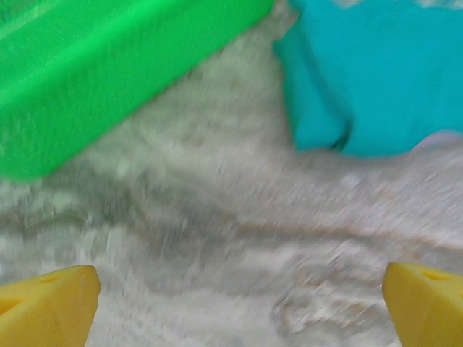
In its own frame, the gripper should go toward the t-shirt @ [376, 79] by 89 mm right and 48 mm up.
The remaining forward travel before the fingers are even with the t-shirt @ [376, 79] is 123 mm.
